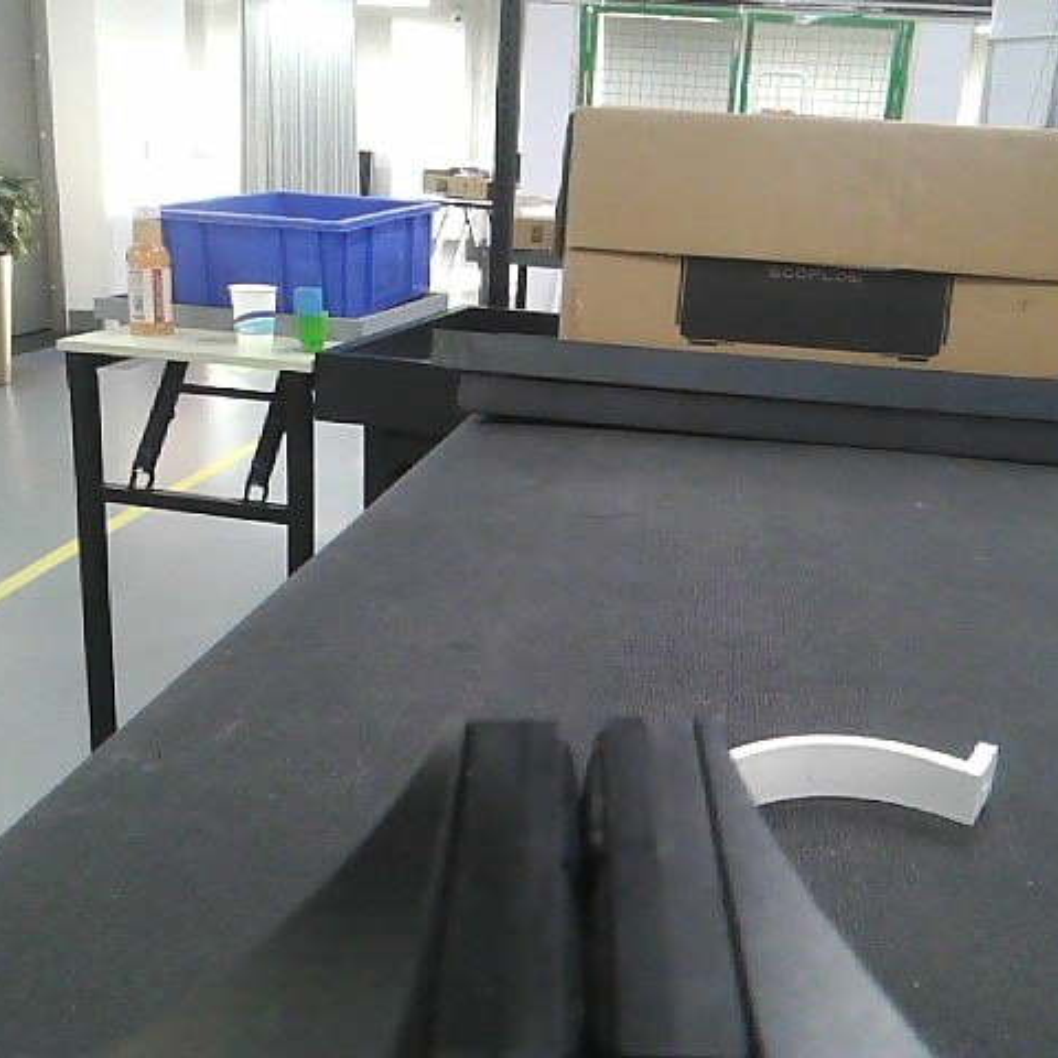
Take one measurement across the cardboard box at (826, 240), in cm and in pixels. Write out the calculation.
True size: about 21.8 cm
Edge pixels: (820, 358), (834, 120)
Size in pixels = sqrt((834 - 820)^2 + (358 - 120)^2) = 238 px
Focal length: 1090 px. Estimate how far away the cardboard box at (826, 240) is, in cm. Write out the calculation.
Depth = focal length * true size / size in pixels = 1090 * 21.8 / 238 = 99.8 cm
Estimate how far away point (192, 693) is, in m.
0.515
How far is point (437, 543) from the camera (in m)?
0.727
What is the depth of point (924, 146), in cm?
99.7
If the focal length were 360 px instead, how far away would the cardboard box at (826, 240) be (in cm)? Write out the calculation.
Depth = focal length * true size / size in pixels = 360 * 21.8 / 238 = 33.0 cm
